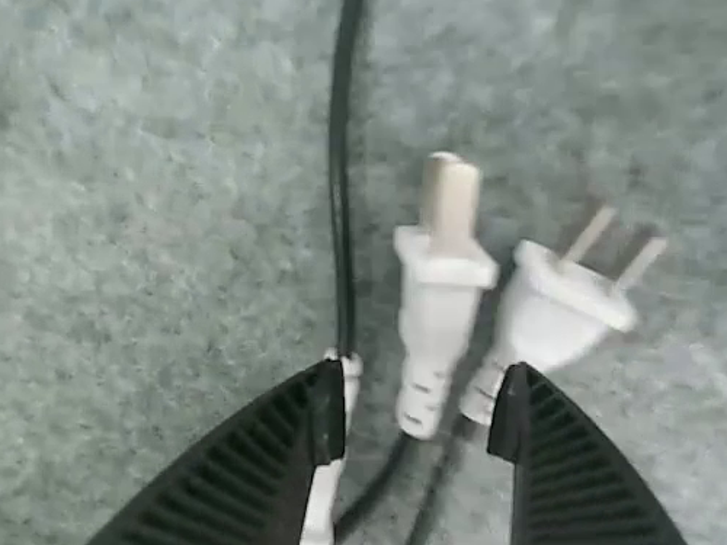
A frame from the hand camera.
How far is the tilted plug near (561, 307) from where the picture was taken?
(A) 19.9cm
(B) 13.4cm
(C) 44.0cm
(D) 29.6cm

B

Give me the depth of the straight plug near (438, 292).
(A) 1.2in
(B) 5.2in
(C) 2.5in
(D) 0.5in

B

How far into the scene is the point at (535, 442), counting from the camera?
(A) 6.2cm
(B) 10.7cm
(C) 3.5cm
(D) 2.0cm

B

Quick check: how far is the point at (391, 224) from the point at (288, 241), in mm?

22mm

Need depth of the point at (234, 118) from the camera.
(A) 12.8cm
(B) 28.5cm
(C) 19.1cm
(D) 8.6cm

A

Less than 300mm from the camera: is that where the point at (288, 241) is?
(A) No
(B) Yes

B

